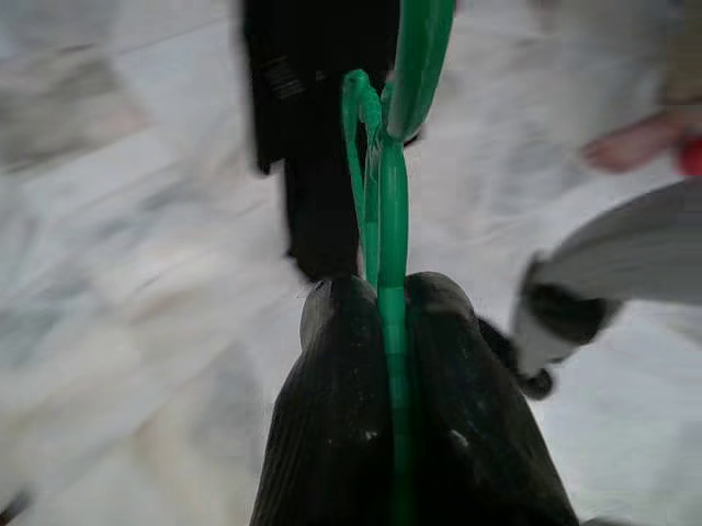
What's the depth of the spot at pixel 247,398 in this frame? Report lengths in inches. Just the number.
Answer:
31.5
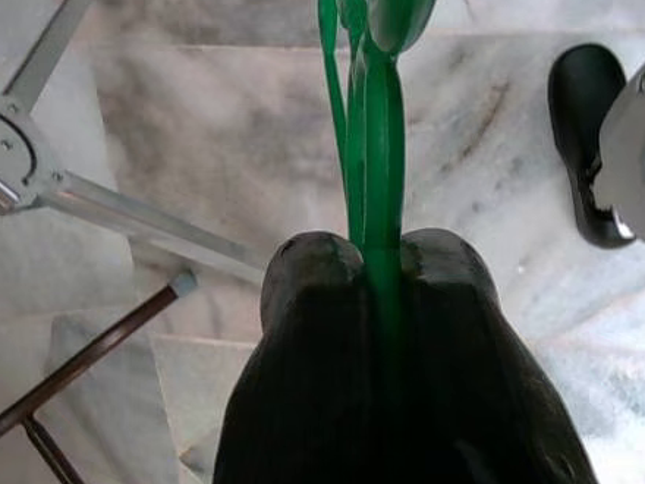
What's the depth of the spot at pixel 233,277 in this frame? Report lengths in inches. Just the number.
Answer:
27.3
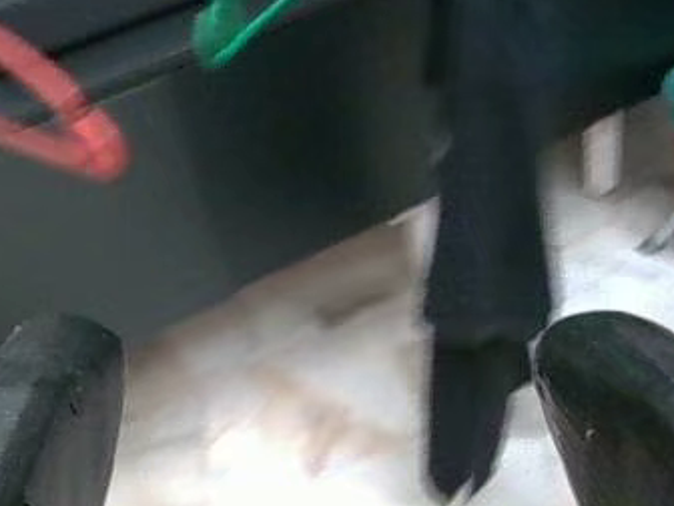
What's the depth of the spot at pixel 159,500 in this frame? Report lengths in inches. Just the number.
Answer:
42.4
